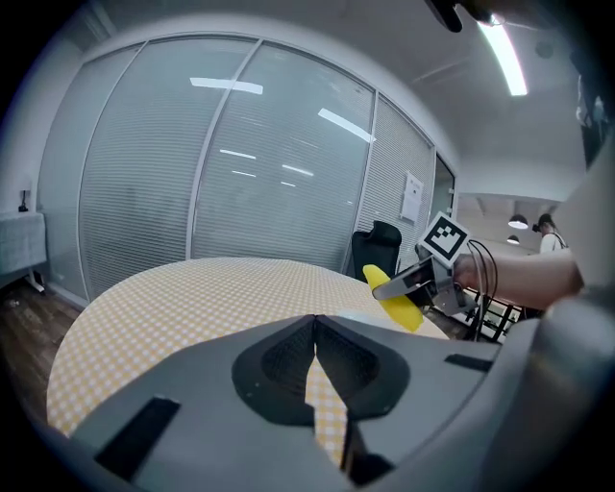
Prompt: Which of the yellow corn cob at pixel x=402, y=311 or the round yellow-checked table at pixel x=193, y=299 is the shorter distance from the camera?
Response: The yellow corn cob

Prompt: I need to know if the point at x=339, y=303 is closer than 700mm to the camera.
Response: Yes

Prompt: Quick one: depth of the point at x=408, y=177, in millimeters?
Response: Approx. 1192mm

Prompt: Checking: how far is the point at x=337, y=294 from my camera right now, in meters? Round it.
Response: Approx. 0.53m

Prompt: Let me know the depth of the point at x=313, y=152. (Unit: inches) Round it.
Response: Approx. 34in

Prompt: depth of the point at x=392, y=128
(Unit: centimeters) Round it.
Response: Approx. 103cm

